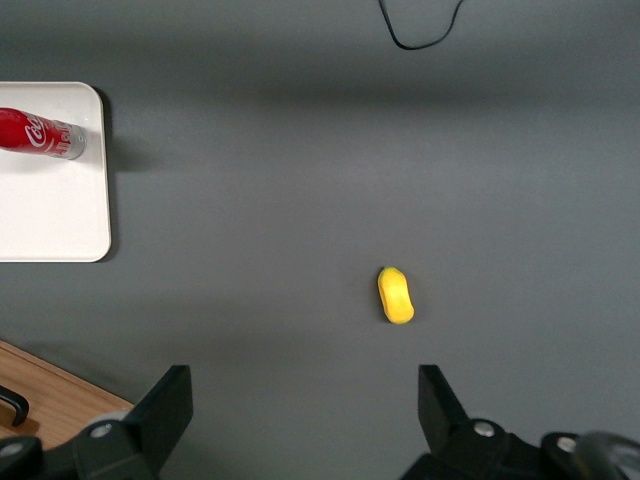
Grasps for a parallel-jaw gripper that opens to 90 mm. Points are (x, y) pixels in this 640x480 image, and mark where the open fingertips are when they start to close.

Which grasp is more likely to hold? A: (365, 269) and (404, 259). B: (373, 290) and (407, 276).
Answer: B

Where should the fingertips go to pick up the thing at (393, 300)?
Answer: [[373, 298], [412, 288]]

